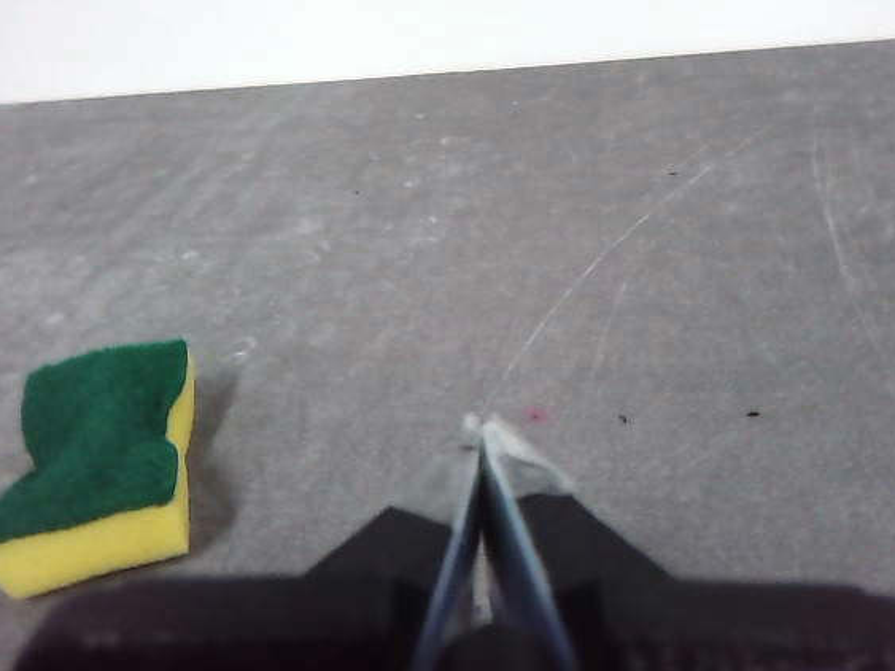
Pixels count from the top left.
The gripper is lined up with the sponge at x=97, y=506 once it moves 13.1 centimeters to the left and 8.2 centimeters down.
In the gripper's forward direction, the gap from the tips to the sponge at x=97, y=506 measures 8.9 centimeters.
